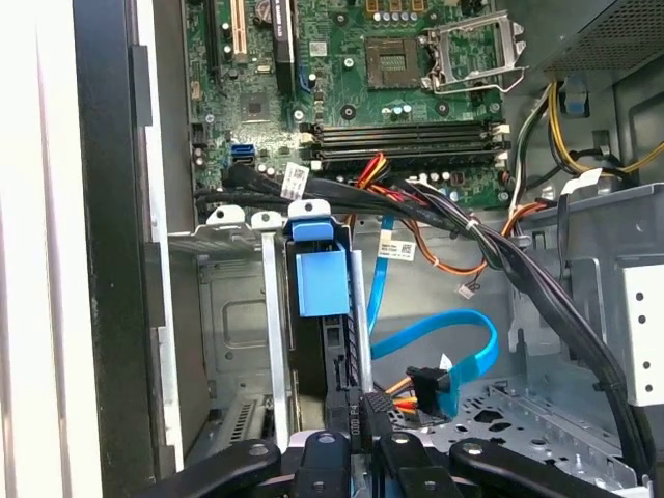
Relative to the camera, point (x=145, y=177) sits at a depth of 15.4 cm.
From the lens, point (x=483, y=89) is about 32.1 cm away.
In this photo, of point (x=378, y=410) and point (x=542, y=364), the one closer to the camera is point (x=378, y=410).
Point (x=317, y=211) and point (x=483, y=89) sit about 22.6 cm from each other.
